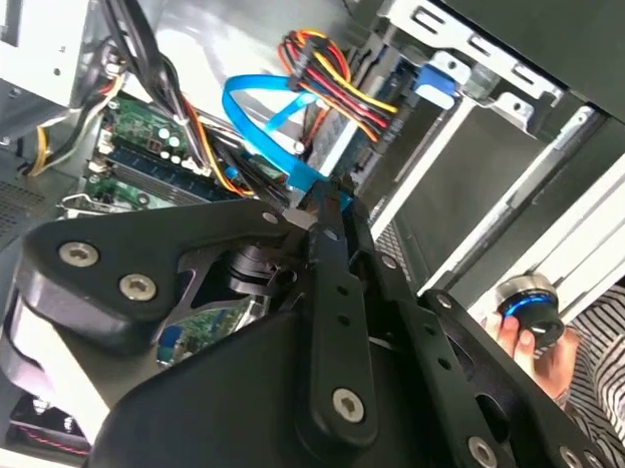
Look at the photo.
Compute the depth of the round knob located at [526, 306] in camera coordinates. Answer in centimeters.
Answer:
about 41 centimeters
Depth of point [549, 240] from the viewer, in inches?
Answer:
about 16 inches
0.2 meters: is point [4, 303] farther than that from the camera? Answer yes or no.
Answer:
yes
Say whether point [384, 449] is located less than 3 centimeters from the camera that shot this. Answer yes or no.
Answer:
no
